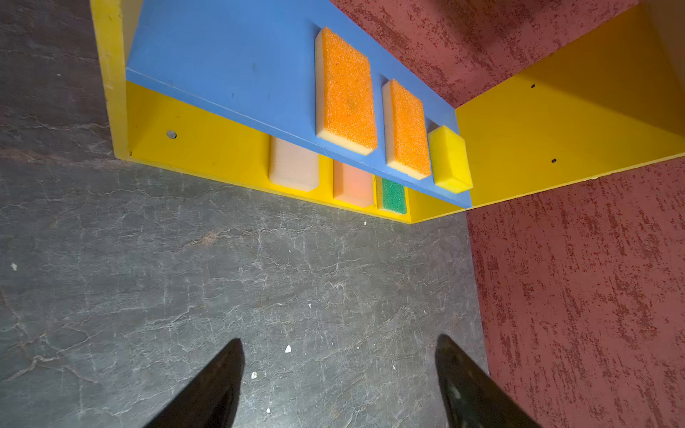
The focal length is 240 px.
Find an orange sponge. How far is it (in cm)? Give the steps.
Position in the image: (346, 118)
Endpoints: (345, 41), (347, 148)
Size in the image = sqrt((347 - 345)^2 + (148 - 41)^2) = 107 px
Physical size: about 11.8 cm
Distance from the camera = focal length * physical size / size in the image = 240 * 11.8 / 107 = 26.5 cm
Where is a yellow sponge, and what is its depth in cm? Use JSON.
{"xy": [450, 170], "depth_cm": 35.8}
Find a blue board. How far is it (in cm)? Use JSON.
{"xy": [224, 55], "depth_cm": 19.8}
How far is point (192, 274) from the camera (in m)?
0.27
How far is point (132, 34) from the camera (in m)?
0.16
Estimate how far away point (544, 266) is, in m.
0.64
